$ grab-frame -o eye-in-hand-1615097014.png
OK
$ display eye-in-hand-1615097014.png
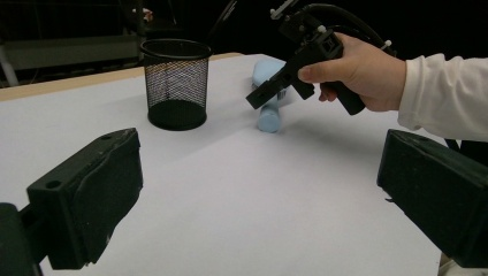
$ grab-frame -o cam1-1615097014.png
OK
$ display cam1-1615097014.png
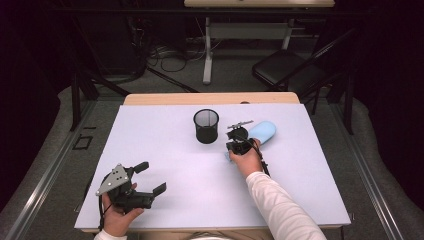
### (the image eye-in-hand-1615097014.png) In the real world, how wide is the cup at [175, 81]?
Best guess: 7.4 centimeters.

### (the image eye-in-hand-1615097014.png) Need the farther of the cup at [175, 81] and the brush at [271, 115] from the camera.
The brush is farther.

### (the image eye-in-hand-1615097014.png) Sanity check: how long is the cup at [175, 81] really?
12.7 centimeters or so.

